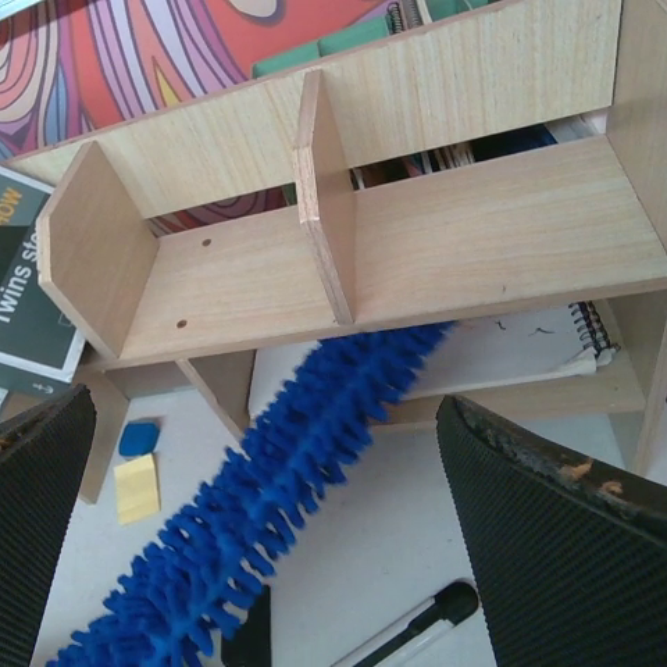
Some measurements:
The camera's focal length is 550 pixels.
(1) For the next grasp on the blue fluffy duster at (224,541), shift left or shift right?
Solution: Left
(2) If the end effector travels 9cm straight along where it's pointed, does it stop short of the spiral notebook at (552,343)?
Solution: Yep
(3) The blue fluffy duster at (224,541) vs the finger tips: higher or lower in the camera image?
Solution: Lower
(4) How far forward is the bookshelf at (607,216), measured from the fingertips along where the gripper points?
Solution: 19.9cm
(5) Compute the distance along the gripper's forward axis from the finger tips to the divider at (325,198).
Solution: 19.1cm
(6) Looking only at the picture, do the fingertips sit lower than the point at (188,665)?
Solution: Nope
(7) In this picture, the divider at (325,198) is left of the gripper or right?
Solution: Right
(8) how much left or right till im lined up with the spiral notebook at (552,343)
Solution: 21.5cm to the right
